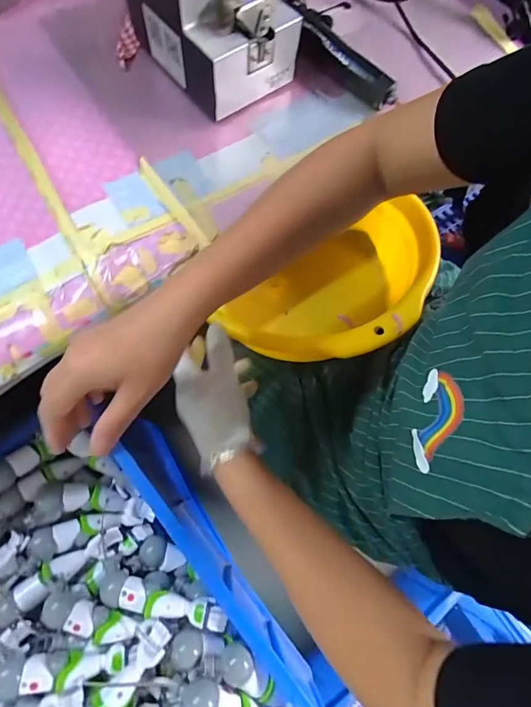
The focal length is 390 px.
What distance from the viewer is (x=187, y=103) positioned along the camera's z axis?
1.463 feet

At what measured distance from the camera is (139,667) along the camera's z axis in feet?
1.455

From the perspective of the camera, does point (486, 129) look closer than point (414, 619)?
Yes

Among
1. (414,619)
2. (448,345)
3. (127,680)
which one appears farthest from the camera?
(127,680)

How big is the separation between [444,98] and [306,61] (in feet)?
0.891

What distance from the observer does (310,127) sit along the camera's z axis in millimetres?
468

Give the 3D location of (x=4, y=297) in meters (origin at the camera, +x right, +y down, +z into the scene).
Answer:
(-0.253, -0.056, 0.355)

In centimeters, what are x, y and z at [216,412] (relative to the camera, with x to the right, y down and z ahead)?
(-4.4, 4.9, 34.3)

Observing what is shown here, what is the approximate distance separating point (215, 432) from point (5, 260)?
0.277m

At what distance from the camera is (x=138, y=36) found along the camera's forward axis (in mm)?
466

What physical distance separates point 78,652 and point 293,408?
0.357m

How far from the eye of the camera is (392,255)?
0.499 m

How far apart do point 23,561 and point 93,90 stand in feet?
1.898

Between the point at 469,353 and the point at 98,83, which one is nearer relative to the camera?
the point at 469,353

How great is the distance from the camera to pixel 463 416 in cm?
23.1

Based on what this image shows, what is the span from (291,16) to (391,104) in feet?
0.517

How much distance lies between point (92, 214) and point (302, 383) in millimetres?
305

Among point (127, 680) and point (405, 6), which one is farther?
point (405, 6)

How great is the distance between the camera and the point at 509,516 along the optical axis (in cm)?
18.7

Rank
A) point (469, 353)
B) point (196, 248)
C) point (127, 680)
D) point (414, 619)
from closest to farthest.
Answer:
point (469, 353) < point (414, 619) < point (196, 248) < point (127, 680)

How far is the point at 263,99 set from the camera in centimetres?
45.6

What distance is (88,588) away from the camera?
49.0cm

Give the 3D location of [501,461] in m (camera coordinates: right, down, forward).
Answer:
(0.111, 0.049, 0.195)
